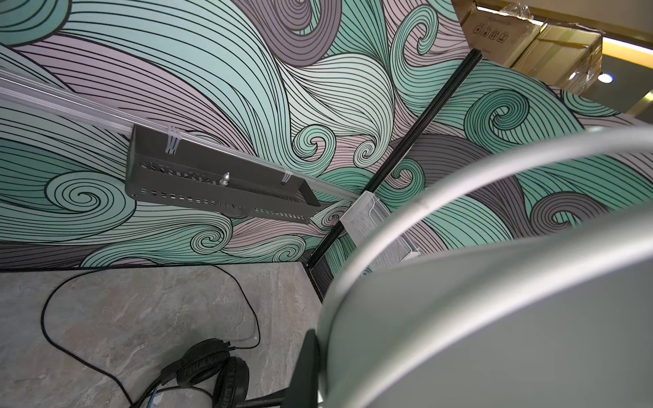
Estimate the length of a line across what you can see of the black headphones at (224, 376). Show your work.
Real span ≈ 15.1 cm
Edges: (182, 357), (248, 387)
Apparent span = √((248 - 182)² + (387 - 357)²) = 72 px
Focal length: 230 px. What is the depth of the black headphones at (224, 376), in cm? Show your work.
Distance from the camera = focal length · real span / apparent span = 230 · 15.1 / 72 = 48.2 cm
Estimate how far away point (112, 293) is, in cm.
54.9
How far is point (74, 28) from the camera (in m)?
0.330
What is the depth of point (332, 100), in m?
0.604
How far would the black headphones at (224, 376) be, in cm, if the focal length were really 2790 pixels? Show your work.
Distance from the camera = focal length · real span / apparent span = 2790 · 15.1 / 72 = 585.1 cm
